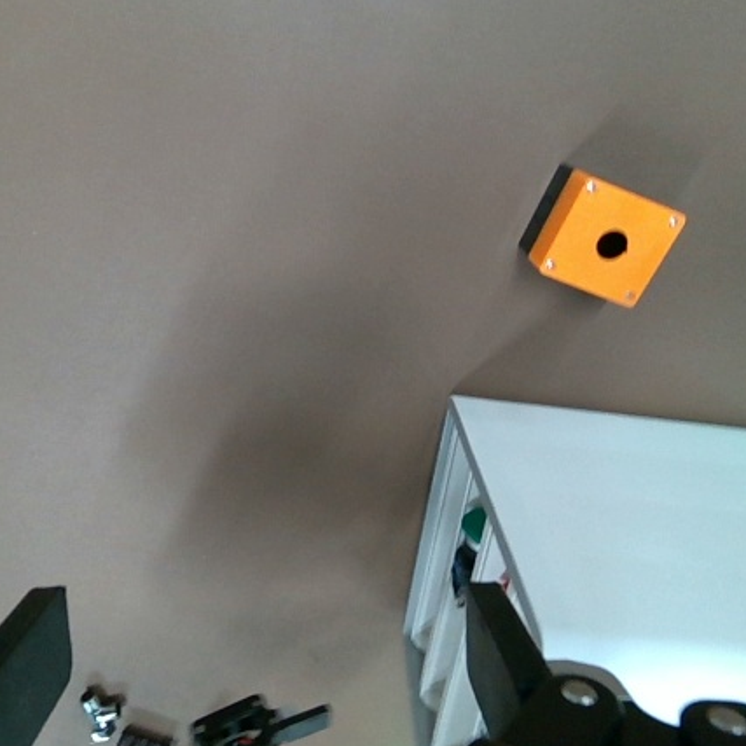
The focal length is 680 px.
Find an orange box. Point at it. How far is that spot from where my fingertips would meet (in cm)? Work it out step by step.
Where the fingertips would meet: pixel (267, 594), depth: about 16.4 cm
Orange box: pixel (596, 236), depth: about 46.6 cm
Ahead = object depth - fingertip depth = 46.6 - 16.4 = 30.2 cm
Right of the fingertips: about 20.8 cm
Down from the fingertips: about -13.7 cm
Distance = sqrt(ahead^2 + right^2 + down^2) = sqrt(30.2^2 + 20.8^2 + (-13.7)^2) = 39.1 cm
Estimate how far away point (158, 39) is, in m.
0.476
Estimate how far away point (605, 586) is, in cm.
38.1
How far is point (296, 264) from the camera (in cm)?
54.3
